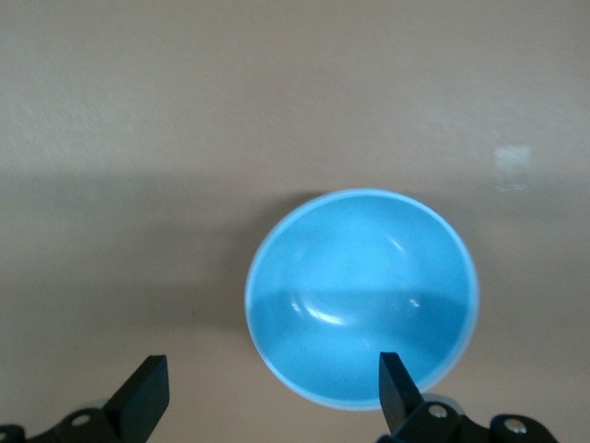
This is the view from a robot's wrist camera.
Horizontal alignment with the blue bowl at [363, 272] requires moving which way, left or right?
right
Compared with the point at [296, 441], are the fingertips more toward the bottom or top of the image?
top
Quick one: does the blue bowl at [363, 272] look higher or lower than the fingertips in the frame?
higher
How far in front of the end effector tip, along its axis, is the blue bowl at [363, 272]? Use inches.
3.7 in
